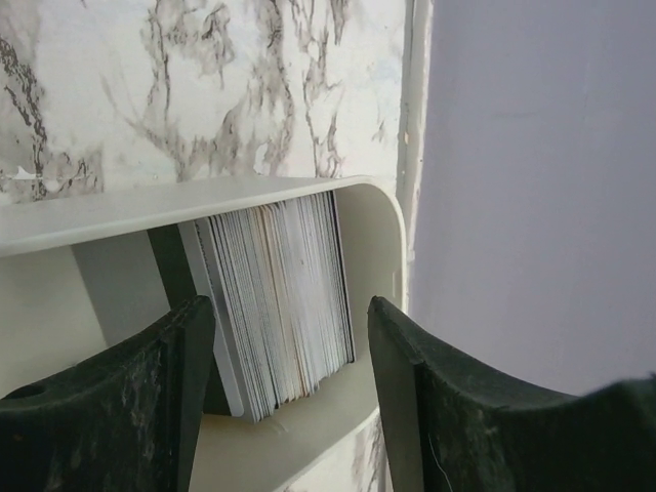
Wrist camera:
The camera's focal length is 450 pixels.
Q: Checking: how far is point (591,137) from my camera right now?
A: Around 277 mm.
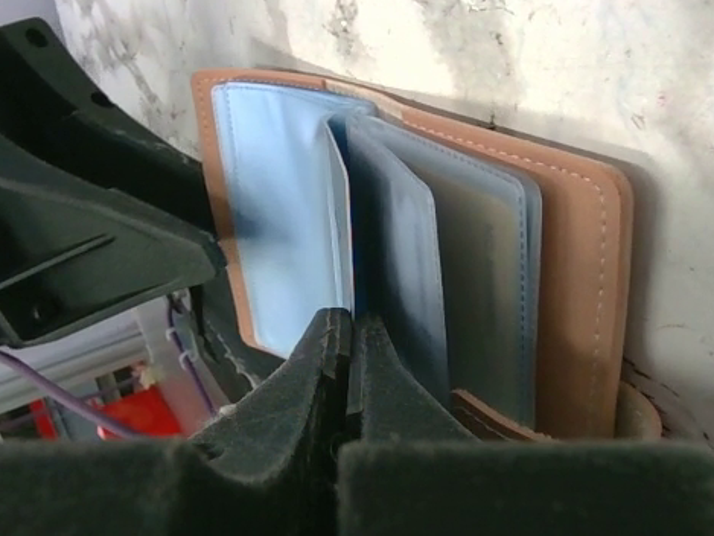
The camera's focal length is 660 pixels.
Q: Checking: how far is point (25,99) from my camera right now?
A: Around 235 mm.
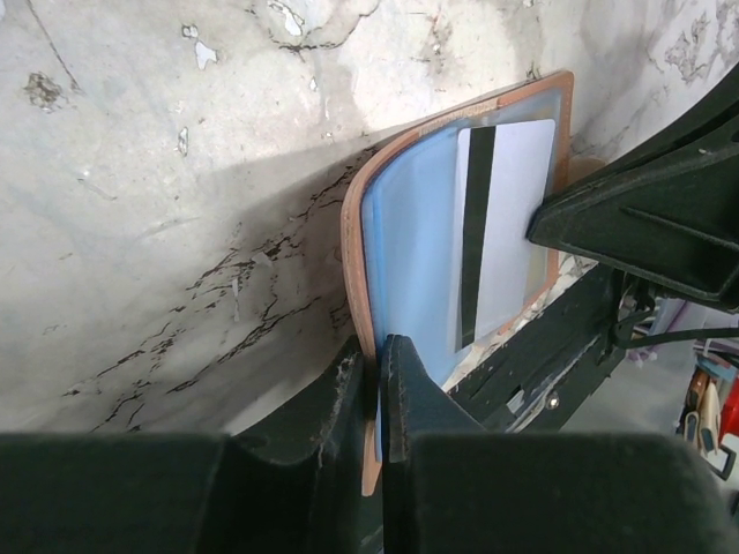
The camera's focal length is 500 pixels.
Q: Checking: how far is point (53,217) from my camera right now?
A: Around 97 mm.
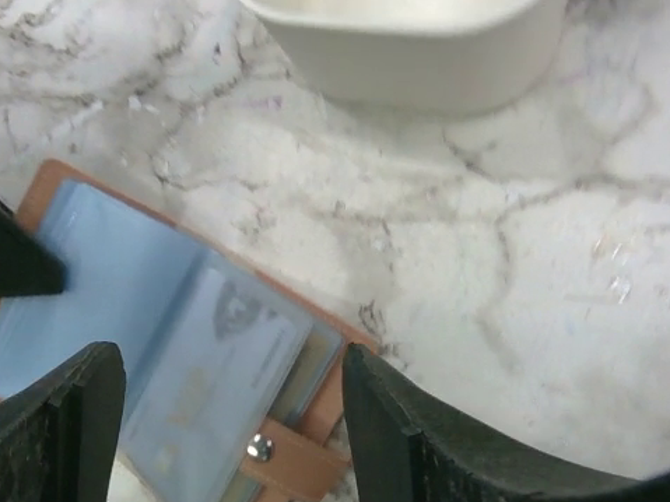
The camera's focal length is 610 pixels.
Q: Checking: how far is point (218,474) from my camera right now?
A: Around 230 mm.
